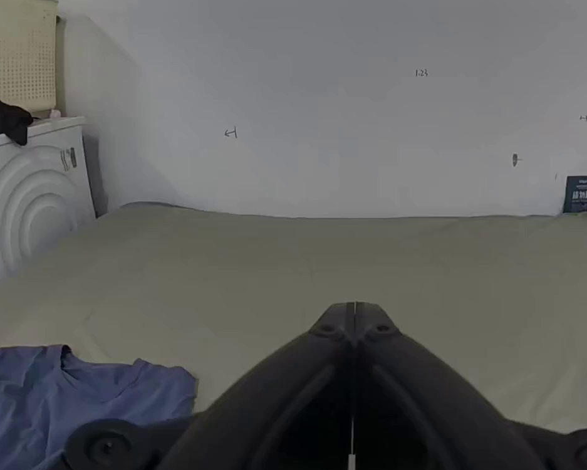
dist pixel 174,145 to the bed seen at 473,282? 1082 millimeters
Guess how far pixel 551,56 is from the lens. 838 millimeters
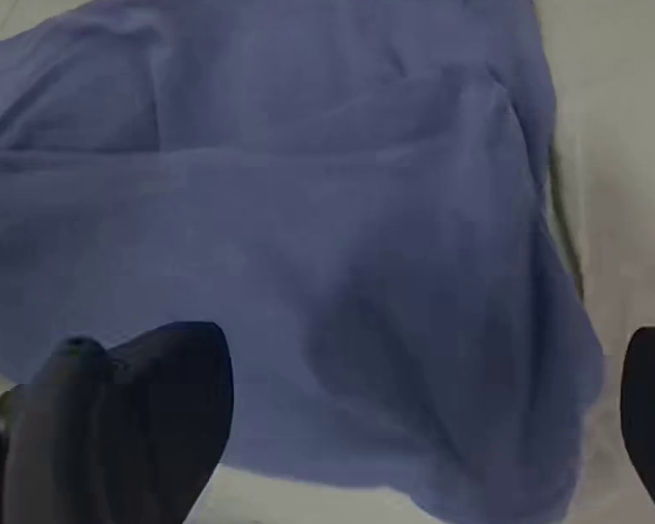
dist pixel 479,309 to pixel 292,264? 82 millimeters
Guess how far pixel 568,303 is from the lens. 164 millimeters
